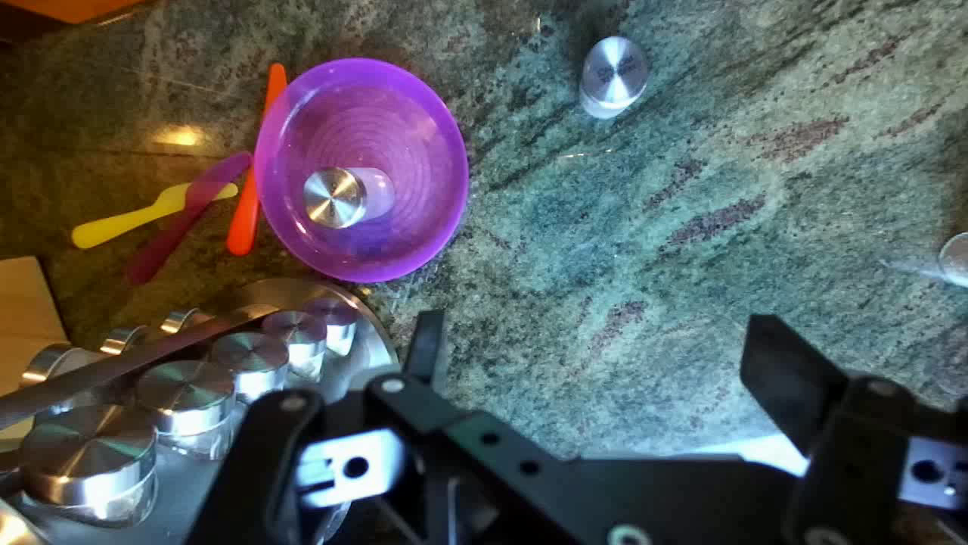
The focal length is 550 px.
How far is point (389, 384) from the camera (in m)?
0.115
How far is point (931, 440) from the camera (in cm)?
11.1
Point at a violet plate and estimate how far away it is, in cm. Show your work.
Pixel: (423, 228)
Endpoints: (328, 61), (395, 278)
Apparent span = √((395 - 328)² + (278 - 61)²) = 227 px
True span ≈ 19.0 cm
Depth = focal length · true span / apparent span = 550 · 19.0 / 227 = 46.0 cm
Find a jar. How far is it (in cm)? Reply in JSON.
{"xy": [336, 197], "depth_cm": 40.1}
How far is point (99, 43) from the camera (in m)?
0.499
